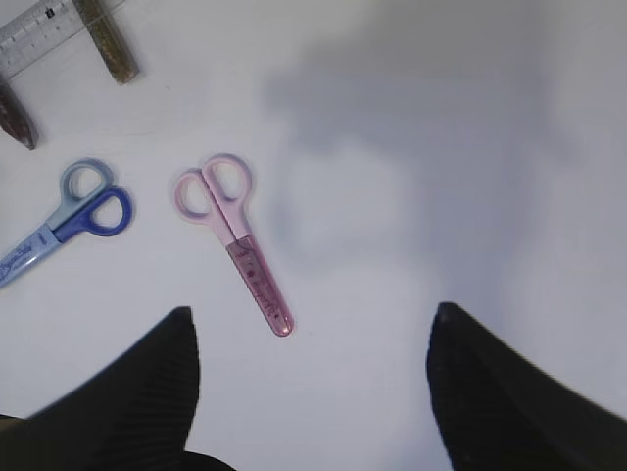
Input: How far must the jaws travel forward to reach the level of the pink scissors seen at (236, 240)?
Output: 17.6cm
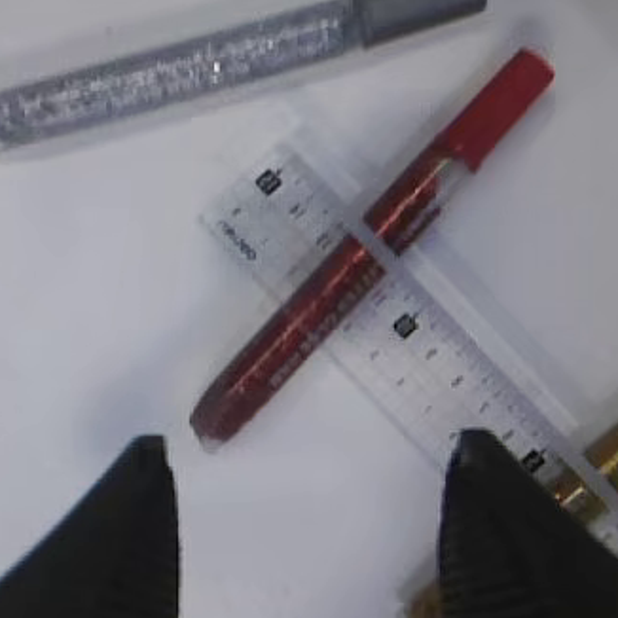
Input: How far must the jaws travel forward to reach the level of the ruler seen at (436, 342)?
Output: 11.7cm
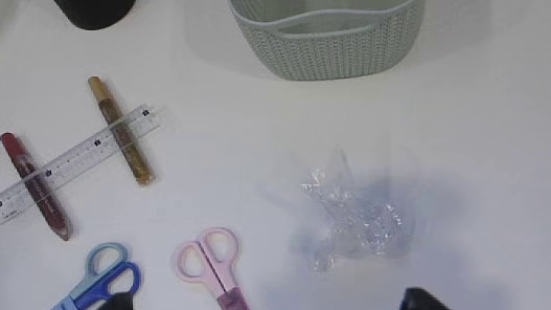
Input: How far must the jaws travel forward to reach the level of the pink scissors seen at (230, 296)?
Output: 22.4cm
